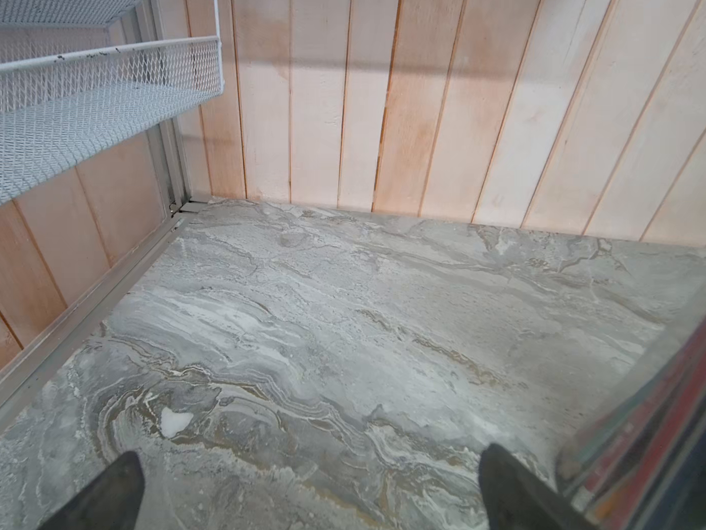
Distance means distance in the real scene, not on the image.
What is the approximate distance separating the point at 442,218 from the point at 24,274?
1.584 ft

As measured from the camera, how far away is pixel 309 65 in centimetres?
40.7

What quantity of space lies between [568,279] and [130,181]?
1.674 ft

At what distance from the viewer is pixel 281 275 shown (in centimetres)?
33.0

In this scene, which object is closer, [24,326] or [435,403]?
[435,403]

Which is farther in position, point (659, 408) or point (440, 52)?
point (440, 52)

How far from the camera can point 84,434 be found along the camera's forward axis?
7.50 inches

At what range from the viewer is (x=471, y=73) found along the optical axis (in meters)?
0.41

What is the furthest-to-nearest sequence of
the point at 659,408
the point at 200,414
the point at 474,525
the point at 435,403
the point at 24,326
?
the point at 24,326, the point at 435,403, the point at 200,414, the point at 474,525, the point at 659,408

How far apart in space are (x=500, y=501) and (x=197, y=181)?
1.664 feet

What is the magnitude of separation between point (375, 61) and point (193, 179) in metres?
0.29

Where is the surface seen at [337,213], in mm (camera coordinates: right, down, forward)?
(-23, -62, 440)

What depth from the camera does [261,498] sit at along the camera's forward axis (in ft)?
0.59

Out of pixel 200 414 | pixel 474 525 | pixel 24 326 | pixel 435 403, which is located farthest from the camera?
pixel 24 326

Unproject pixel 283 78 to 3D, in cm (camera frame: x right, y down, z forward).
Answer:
(-8.8, -21.5, 41.5)

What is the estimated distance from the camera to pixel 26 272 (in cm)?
27.9

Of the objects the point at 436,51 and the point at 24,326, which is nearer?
the point at 24,326

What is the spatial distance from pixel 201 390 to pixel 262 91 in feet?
1.15

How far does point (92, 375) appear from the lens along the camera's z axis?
222 mm

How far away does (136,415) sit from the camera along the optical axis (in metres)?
0.20

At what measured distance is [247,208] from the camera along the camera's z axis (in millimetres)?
433

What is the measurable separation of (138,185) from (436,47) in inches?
15.49

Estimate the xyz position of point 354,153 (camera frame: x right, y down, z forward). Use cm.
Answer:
(-0.1, -13.7, 45.7)
